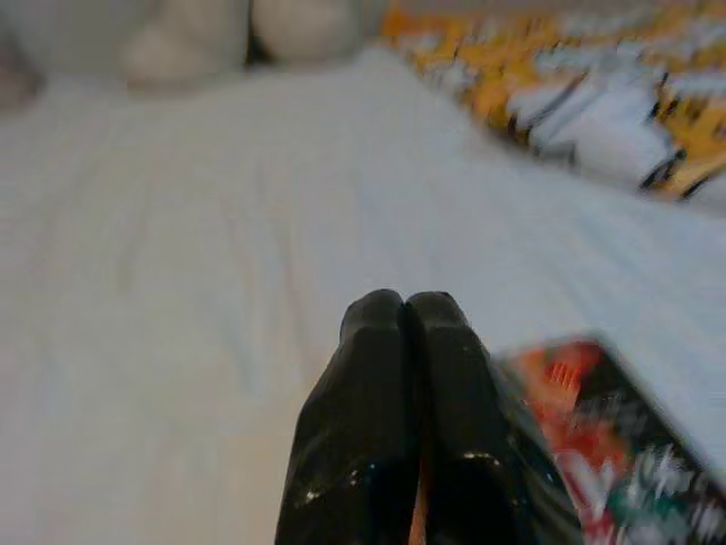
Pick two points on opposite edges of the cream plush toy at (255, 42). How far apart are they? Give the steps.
True size ≈ 42.7 cm
Edge pixels: (129, 42), (361, 42)
Size in pixels = 361 − 129 = 232 px
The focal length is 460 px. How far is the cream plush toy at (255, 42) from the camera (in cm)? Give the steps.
Depth = focal length × true size / size in pixels = 460 × 42.7 / 232 = 84.7 cm
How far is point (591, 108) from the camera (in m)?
0.43
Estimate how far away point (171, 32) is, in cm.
82.7
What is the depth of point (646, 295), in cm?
28.6
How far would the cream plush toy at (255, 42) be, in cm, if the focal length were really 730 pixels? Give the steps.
Depth = focal length × true size / size in pixels = 730 × 42.7 / 232 = 134.4 cm
